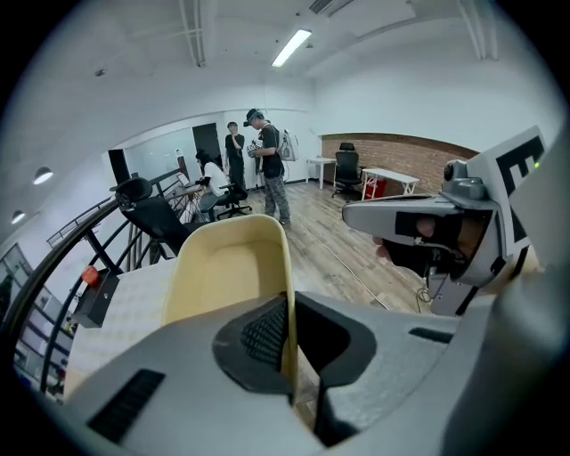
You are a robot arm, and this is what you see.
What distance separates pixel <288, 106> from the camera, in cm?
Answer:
292.9 centimetres
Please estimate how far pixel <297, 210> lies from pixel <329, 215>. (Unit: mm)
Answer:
576 millimetres
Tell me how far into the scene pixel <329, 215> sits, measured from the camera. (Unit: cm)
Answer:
222.5 centimetres
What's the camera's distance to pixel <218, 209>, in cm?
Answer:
262.4 centimetres
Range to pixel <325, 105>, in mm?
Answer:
2772 millimetres
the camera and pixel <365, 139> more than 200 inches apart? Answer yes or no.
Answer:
no
